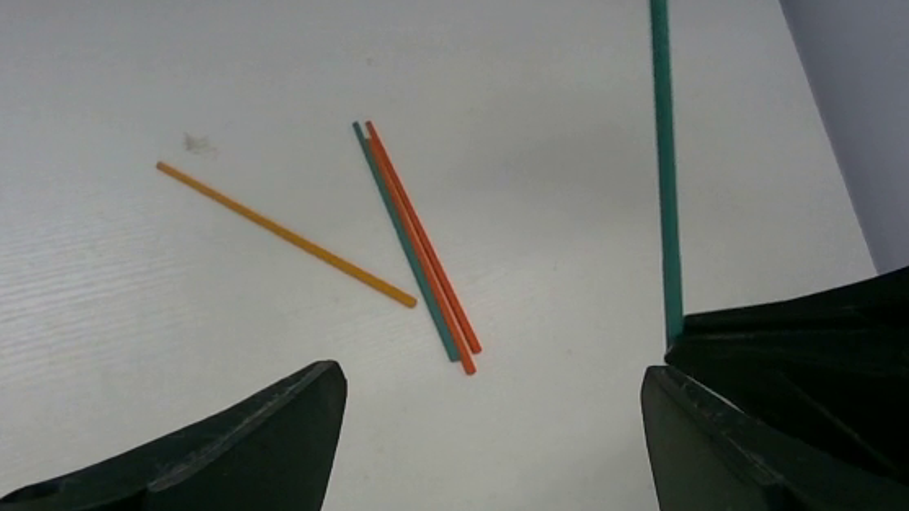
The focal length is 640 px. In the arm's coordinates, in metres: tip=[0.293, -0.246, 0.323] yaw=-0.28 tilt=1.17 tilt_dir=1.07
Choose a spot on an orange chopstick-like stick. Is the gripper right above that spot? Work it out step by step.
Orange chopstick-like stick: pixel (376, 139)
Spot straight below the gripper: (296, 425)
Gap right in the picture: about 0.037 m
Gap up in the picture: about 0.206 m
Picture right, in the arm's axes = (cos(yaw), sin(yaw)) = (cos(-0.28), sin(-0.28)) = (0.961, -0.276)
Picture up, in the arm's axes = (-sin(yaw), cos(yaw)) = (0.276, 0.961)
Move = gap right * picture right + gap up * picture up = 0.037 * (0.961, -0.276) + 0.206 * (0.276, 0.961) = (0.092, 0.188) m
New position = tip + move = (0.293, -0.246) + (0.092, 0.188) = (0.385, -0.058) m
Distance to move = sqrt(0.092^2 + 0.188^2) = 0.209 m
Lined up (within 0.02 m)? 0.209 >= 0.02, so no
